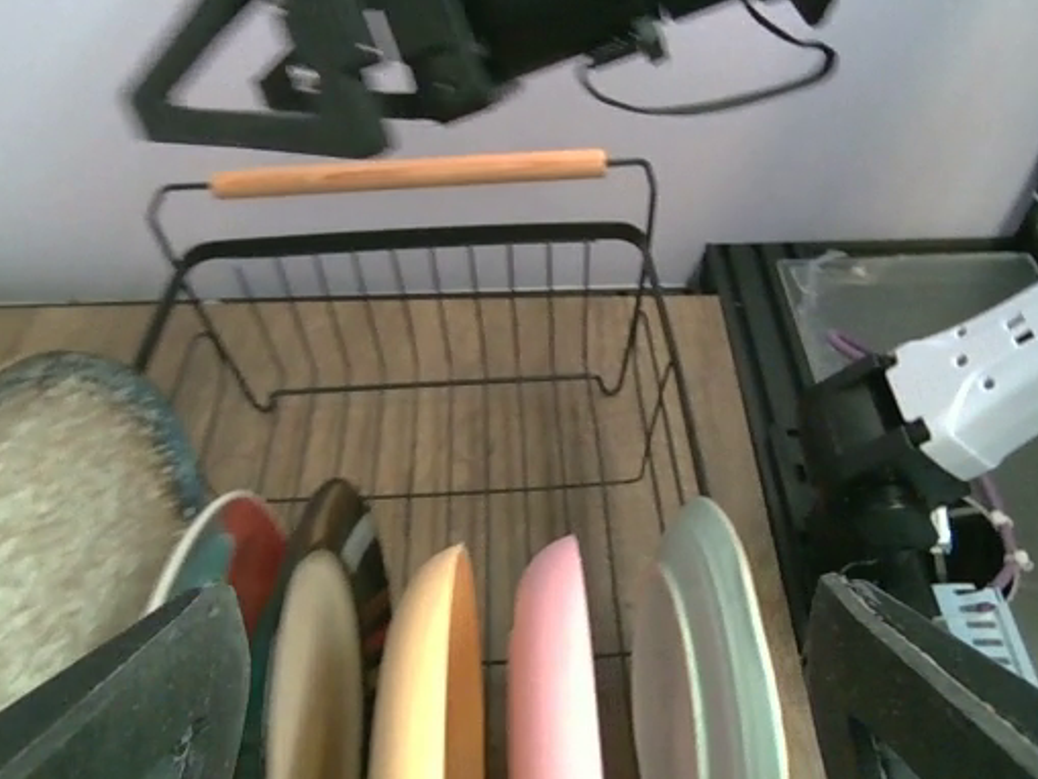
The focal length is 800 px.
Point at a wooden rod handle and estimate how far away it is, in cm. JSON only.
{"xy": [539, 166], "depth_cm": 50.1}
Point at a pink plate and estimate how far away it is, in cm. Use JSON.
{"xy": [557, 771], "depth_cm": 24.6}
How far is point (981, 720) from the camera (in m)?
0.06
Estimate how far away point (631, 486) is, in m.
0.57
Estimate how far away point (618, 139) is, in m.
0.67
